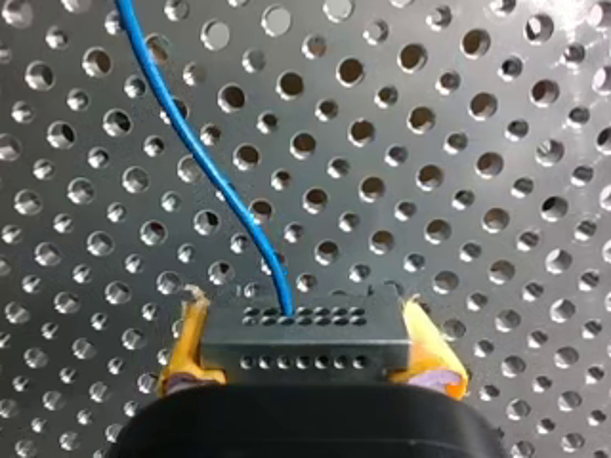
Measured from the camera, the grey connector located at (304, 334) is 0.121 meters away.
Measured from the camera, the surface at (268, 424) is 0.084 meters away.
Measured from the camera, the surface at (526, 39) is 0.187 meters away.
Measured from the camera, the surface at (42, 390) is 0.228 meters away.
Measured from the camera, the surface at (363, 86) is 0.191 meters away.
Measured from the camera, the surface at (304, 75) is 0.190 meters away.
